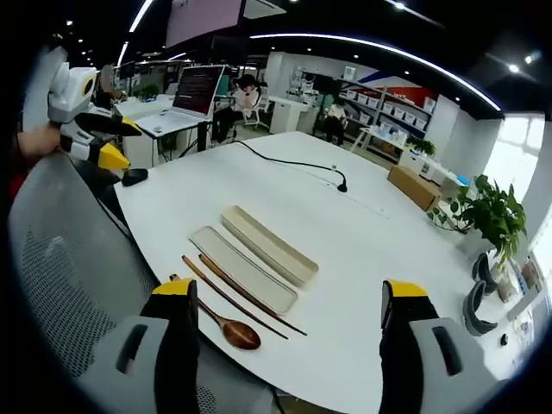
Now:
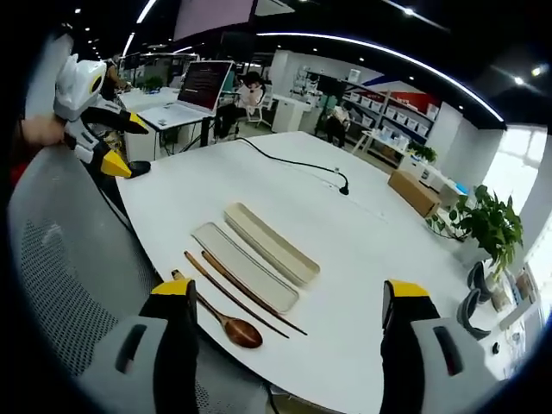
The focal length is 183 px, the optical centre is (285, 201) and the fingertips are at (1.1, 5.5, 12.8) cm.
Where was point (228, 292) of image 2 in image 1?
[226, 295]
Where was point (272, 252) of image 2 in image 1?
[269, 253]
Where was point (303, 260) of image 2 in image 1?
[301, 260]
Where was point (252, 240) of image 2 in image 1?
[249, 242]
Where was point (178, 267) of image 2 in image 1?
[177, 272]
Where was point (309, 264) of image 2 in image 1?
[307, 263]
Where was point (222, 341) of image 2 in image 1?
[221, 343]
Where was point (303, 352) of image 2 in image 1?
[302, 353]
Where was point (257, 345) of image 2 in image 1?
[255, 346]
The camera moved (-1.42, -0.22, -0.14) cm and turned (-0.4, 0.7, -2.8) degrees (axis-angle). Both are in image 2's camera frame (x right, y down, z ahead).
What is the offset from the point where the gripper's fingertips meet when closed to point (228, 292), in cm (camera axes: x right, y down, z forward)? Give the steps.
Match in image 1: (226, 295)
Lens distortion: too large to triangulate
Depth ≈ 26.3 cm
Right of the camera ≈ -9.3 cm
Down from the camera ≈ 14.9 cm
From the fingertips = (right, down, depth) - fingertips = (-9.3, 14.9, 26.3) - (1.1, 5.5, 12.8) = (-10.4, 9.4, 13.5) cm
Is that point where the fingertips would close? no
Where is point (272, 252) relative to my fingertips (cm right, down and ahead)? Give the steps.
Match in image 1: (269, 253)
Lens distortion: small
Without the rotation = (269, 253) rotated by (0.4, -0.7, 2.8) degrees = (264, 251)
Shift in x = 264 - 272 = -8 px, too small to triangulate
Depth ≈ 34.0 cm
Right of the camera ≈ -2.5 cm
Down from the camera ≈ 9.7 cm
From the fingertips = (right, down, depth) - fingertips = (-2.5, 9.7, 34.0) - (1.1, 5.5, 12.8) = (-3.6, 4.2, 21.2) cm
Is that point where the fingertips would close? no
